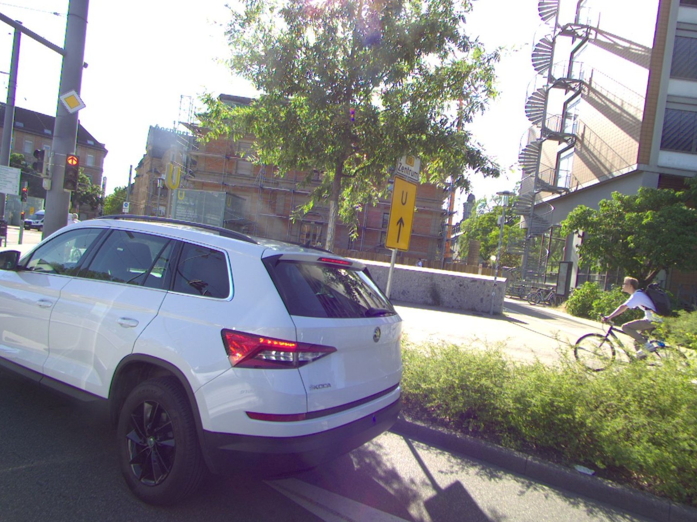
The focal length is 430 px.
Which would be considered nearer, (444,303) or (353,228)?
(353,228)

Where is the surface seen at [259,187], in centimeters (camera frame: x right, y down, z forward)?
(-672, -539, 3304)

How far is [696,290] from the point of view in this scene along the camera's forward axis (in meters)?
21.6

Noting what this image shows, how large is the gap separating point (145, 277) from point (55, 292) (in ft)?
2.98

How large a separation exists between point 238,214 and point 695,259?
23872 mm

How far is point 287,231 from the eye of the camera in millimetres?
33784

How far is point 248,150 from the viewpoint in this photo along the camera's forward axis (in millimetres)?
5561

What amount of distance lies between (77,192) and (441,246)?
88.2 feet

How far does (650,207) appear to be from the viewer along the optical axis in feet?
65.0

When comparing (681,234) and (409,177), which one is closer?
(409,177)

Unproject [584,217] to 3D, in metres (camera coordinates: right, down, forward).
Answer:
(11.86, -2.11, 21.32)

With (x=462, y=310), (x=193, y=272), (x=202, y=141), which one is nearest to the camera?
(x=193, y=272)

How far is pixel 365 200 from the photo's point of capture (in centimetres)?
693

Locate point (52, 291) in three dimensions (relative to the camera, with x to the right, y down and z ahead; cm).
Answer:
(-220, 22, 325)

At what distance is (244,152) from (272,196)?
2980 cm

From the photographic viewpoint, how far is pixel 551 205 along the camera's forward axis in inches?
1213

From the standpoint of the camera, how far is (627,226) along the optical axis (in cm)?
1919

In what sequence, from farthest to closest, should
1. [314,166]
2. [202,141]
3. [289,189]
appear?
[289,189]
[202,141]
[314,166]

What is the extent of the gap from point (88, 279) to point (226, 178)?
110 feet

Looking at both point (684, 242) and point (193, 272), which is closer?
point (193, 272)

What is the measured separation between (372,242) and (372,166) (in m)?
28.9

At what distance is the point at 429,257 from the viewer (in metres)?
34.1

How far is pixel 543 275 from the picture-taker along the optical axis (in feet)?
97.0
